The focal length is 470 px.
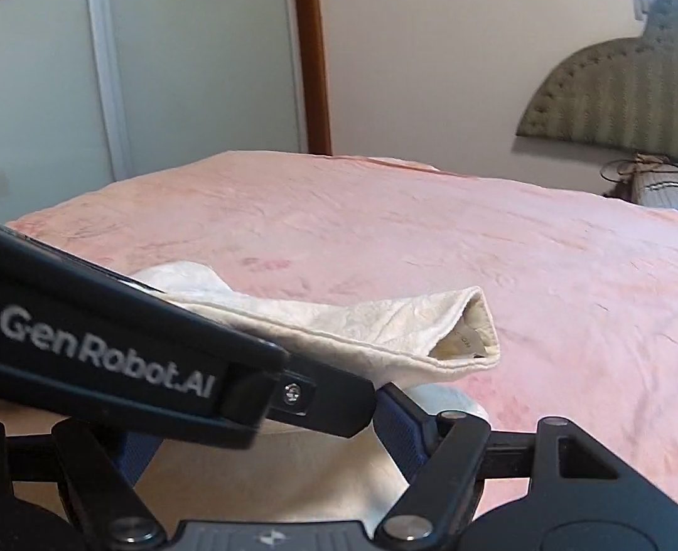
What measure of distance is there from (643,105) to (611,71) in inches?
4.98

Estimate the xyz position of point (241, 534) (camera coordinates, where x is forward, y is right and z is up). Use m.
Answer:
(0.055, -0.012, -0.035)

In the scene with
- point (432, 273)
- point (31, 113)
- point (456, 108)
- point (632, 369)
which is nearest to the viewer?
point (632, 369)

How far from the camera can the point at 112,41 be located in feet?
3.215

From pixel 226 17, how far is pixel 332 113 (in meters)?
0.546

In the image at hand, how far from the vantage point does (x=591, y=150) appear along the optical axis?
1190mm

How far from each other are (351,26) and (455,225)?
4.185 feet

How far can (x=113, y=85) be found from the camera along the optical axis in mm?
1005

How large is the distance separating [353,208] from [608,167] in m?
0.969

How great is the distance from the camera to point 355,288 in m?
0.409

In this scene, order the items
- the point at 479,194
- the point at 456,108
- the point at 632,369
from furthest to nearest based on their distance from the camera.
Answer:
the point at 456,108, the point at 479,194, the point at 632,369

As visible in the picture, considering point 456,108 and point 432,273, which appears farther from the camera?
point 456,108

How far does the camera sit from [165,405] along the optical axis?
0.235 ft

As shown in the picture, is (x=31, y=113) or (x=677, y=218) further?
(x=31, y=113)

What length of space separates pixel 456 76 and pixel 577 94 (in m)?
0.398

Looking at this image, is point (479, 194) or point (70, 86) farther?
point (70, 86)

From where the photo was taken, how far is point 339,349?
0.120 meters

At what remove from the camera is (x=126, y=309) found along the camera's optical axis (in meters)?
0.065

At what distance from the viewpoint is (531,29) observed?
1.167 m

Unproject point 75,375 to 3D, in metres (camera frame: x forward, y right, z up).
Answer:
(0.061, -0.040, -0.015)

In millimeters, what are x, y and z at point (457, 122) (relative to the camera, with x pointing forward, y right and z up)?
(1423, 393, 490)

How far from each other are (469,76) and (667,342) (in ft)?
4.121

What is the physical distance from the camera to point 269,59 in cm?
148.7
